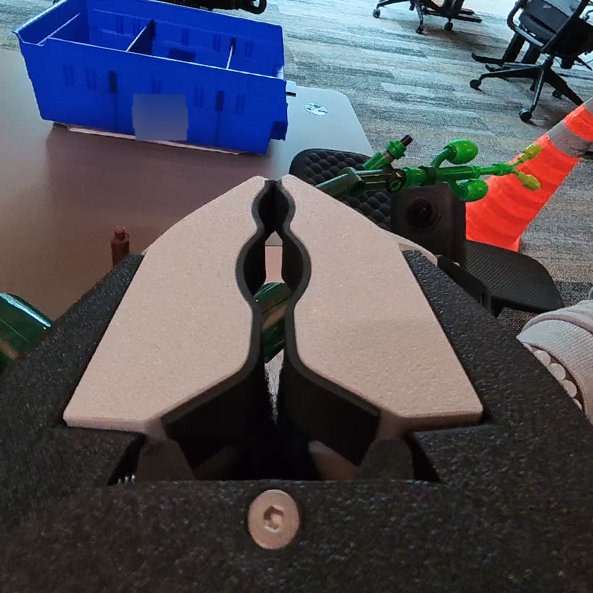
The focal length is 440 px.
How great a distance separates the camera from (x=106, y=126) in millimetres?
478

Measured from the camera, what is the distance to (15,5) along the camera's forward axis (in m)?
2.101

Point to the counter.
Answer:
(66,187)

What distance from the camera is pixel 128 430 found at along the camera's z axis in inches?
2.64

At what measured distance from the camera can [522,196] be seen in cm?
140.6

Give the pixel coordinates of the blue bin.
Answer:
[158,90]

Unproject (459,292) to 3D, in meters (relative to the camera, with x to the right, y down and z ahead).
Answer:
(0.031, -0.003, 0.088)

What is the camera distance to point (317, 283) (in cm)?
8.9

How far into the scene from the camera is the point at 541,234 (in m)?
1.794

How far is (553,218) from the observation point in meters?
1.882

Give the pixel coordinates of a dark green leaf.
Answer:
(269,316)

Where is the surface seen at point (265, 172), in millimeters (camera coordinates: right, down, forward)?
(-39, -158, 510)

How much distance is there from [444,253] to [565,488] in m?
0.224

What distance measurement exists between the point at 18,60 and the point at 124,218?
1.229 feet

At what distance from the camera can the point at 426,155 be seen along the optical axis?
2002mm
